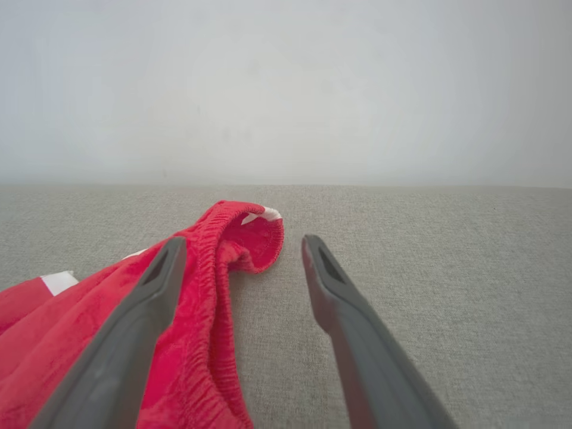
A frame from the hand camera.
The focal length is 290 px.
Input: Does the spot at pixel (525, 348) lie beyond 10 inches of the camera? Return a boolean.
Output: false
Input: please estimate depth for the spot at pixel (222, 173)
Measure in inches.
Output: 18.5 inches
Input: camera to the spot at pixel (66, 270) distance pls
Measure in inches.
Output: 8.6 inches
